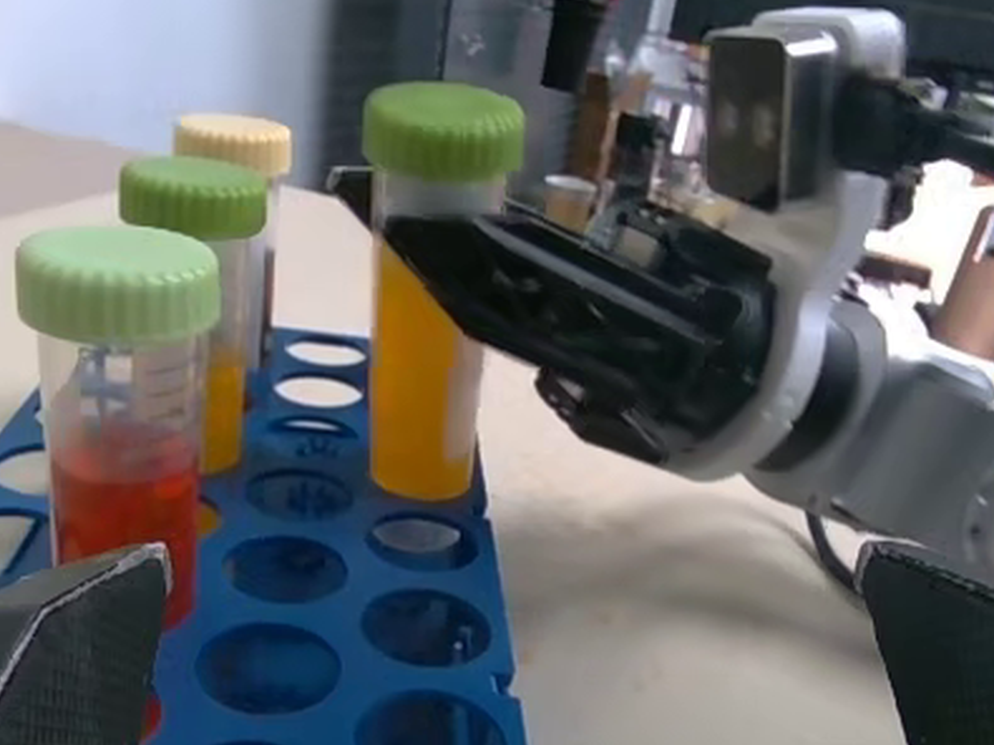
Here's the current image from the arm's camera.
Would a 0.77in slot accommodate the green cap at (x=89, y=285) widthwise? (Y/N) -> N
